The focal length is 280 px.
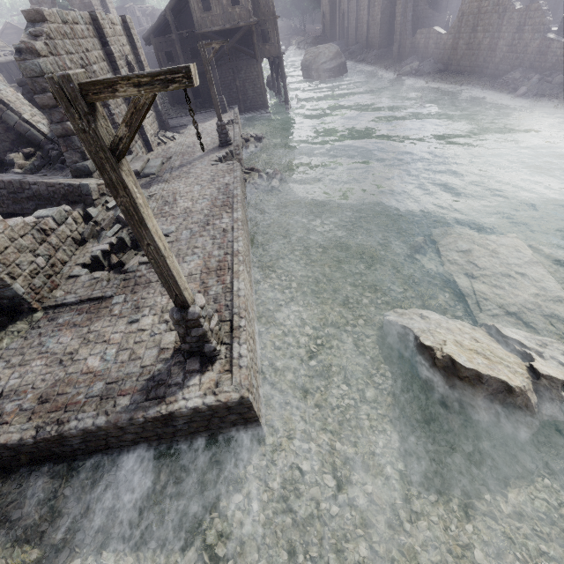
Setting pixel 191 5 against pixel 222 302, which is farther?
pixel 191 5

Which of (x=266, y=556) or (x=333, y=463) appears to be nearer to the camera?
(x=266, y=556)

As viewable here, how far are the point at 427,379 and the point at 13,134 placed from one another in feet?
81.6

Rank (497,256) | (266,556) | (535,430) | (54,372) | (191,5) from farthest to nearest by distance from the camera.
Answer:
(191,5)
(497,256)
(54,372)
(535,430)
(266,556)

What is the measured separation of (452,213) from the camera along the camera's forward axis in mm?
12438

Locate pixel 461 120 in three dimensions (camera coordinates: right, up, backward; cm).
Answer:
(1350, 1218, -2123)

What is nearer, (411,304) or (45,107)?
(411,304)

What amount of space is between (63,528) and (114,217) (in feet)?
30.8

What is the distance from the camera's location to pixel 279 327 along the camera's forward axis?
8.40m

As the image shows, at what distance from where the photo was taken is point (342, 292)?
938 cm

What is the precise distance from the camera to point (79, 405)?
5.46 metres

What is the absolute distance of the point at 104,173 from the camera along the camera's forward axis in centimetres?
358

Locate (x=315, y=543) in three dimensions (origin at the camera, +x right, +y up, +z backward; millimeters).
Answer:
(587, -4517, -4875)

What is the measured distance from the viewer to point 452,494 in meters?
5.26

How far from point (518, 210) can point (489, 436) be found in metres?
10.5

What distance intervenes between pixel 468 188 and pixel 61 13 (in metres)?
19.6

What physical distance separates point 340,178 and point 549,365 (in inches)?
515

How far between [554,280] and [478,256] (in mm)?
2024

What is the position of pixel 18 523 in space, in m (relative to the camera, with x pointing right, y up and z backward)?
(-4.75, -4.35, -5.07)

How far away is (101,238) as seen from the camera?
10.2 meters

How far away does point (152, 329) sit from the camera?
6703 mm

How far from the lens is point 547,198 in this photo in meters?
12.4

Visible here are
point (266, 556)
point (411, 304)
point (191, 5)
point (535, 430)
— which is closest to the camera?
point (266, 556)
